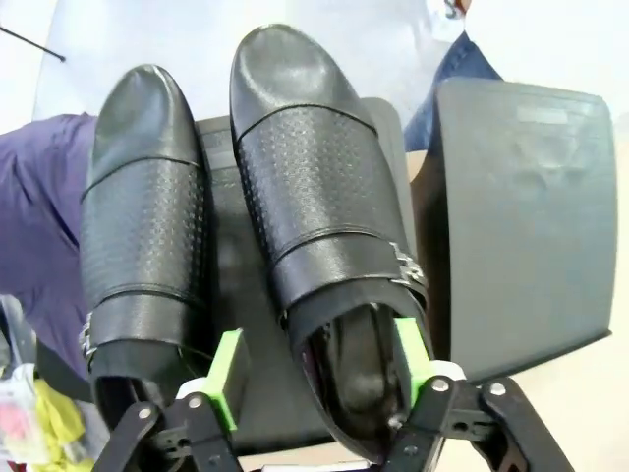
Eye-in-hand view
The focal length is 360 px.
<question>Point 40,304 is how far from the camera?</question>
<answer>Seen from the camera, point 40,304 lies at a depth of 0.712 m.</answer>
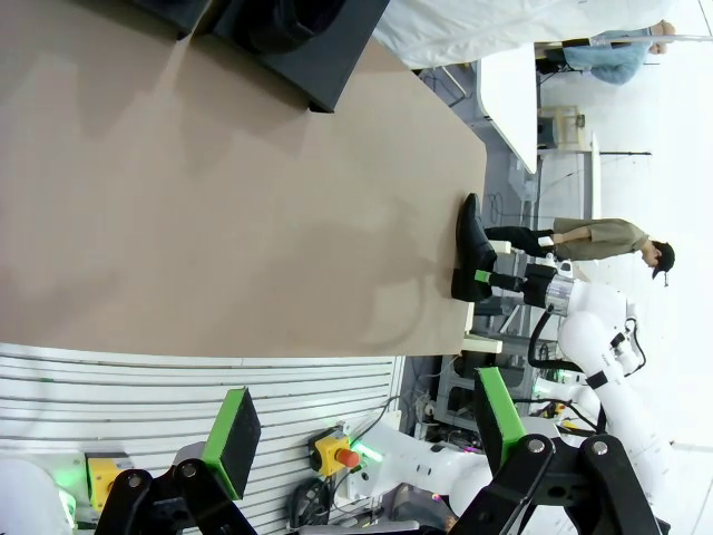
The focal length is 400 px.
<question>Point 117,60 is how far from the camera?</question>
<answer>Seen from the camera, point 117,60 lies at a depth of 0.358 m.</answer>
